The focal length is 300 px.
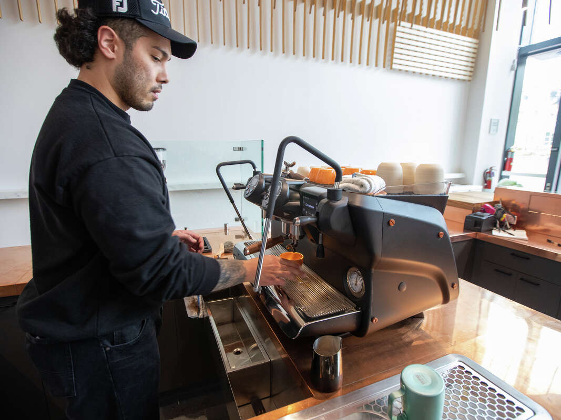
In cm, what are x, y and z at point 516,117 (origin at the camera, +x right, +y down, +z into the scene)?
(287, -112, 365)

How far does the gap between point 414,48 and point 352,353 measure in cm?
320

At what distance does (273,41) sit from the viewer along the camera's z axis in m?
2.49

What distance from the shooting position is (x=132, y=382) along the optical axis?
0.86m

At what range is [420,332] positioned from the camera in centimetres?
96

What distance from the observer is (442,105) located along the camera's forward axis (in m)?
3.42

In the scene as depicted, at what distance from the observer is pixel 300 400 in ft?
2.44

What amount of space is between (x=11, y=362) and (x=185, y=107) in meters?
1.87

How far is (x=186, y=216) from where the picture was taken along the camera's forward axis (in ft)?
7.69

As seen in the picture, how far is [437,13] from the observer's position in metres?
3.15

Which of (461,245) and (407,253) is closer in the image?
(407,253)

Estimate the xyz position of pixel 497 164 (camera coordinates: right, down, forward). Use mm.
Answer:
(2698, -574, 3742)

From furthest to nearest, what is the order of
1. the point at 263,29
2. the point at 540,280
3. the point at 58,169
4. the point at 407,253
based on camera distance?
the point at 263,29 → the point at 540,280 → the point at 407,253 → the point at 58,169

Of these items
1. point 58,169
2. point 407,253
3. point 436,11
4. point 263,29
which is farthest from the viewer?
point 436,11

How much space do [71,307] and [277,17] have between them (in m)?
2.57

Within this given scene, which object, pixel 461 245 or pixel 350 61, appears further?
pixel 350 61

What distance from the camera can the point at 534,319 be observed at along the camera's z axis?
1.02 metres

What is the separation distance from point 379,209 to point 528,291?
202 cm

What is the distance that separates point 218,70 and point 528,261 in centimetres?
265

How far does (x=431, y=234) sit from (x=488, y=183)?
3510mm

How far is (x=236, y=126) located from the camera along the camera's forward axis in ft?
8.25

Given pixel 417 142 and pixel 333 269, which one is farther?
pixel 417 142

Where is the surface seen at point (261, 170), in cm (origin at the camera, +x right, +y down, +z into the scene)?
(-12, -25, 187)
